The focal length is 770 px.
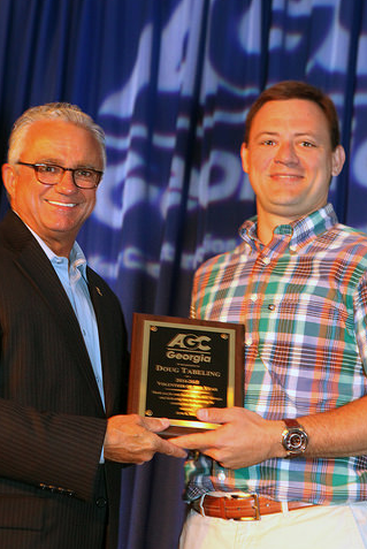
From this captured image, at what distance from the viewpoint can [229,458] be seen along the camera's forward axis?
71.5 inches

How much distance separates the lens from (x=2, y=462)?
179 cm

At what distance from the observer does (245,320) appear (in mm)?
2116

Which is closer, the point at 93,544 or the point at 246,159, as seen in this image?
the point at 93,544

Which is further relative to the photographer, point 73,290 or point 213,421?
point 73,290

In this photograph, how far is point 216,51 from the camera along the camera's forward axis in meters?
3.50

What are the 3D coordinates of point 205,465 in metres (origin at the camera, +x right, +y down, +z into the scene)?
(0.06, 0.50, 2.01)

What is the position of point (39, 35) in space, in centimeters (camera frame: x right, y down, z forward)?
(-73, -121, 395)

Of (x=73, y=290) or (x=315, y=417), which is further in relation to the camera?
(x=73, y=290)

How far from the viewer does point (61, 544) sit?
183 cm

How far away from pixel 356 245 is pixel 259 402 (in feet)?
1.64

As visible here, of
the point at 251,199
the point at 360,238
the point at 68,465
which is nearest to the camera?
the point at 68,465

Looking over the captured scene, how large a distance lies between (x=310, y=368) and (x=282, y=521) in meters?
0.39

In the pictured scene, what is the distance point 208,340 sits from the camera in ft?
6.60

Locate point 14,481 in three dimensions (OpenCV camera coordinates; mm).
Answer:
(-405, 496, 1826)

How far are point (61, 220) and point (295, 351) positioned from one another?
790 millimetres

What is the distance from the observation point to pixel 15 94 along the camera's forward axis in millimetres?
3945

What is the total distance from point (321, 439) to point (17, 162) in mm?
1207

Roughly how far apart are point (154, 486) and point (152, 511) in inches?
4.1

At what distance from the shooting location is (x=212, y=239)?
3331 millimetres

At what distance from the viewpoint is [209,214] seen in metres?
3.35

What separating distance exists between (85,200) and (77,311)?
0.34 meters

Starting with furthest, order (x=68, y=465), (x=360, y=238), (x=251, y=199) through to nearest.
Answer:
1. (x=251, y=199)
2. (x=360, y=238)
3. (x=68, y=465)
